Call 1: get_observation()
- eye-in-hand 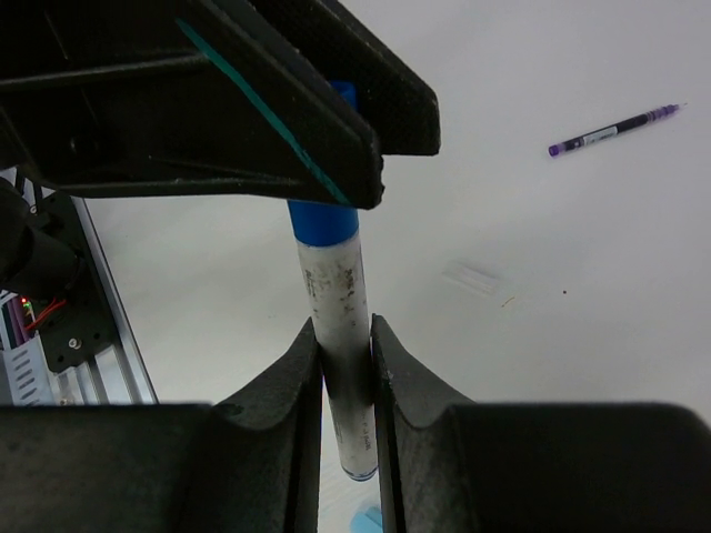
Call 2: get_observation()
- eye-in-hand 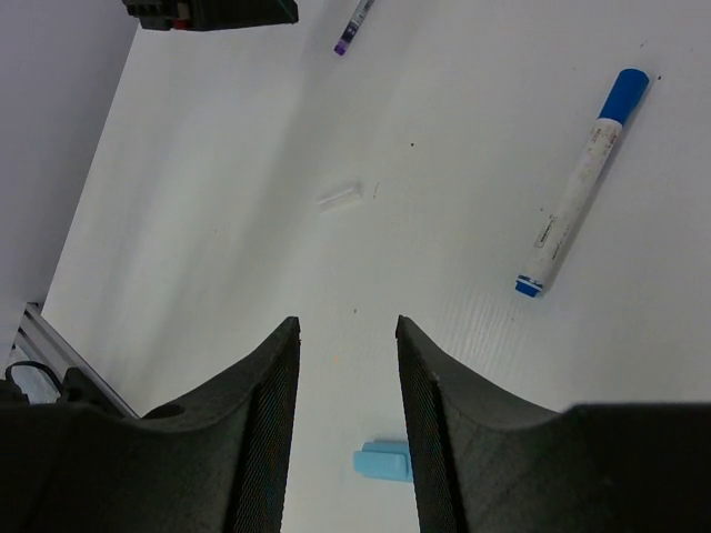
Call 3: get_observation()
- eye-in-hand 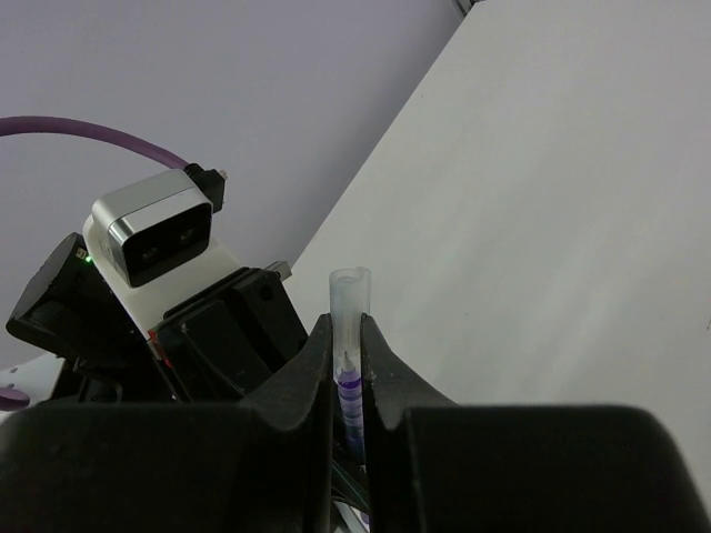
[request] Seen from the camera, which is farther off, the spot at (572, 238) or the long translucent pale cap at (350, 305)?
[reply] the spot at (572, 238)
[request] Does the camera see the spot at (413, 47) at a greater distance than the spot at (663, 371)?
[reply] yes
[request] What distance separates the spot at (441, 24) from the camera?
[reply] approx. 31.0 inches
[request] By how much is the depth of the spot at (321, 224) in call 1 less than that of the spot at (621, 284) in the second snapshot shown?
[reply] 6.1 inches
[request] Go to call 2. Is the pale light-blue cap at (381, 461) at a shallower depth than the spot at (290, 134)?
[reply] yes
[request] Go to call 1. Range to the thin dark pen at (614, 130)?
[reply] approx. 15.0 inches
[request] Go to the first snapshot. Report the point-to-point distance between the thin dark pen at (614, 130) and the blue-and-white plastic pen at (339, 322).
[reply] approx. 15.1 inches
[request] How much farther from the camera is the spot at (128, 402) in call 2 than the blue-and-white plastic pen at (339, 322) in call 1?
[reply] 15.1 inches
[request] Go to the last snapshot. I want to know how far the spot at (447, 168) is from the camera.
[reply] approx. 22.7 inches
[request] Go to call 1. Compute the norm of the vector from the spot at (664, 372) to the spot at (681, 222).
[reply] approx. 4.9 inches
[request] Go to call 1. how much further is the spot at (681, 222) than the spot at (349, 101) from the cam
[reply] approx. 10.8 inches
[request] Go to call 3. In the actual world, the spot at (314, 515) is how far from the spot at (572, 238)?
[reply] approx. 15.9 inches
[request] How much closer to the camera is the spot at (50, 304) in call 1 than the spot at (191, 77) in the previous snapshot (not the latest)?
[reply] 4.6 inches
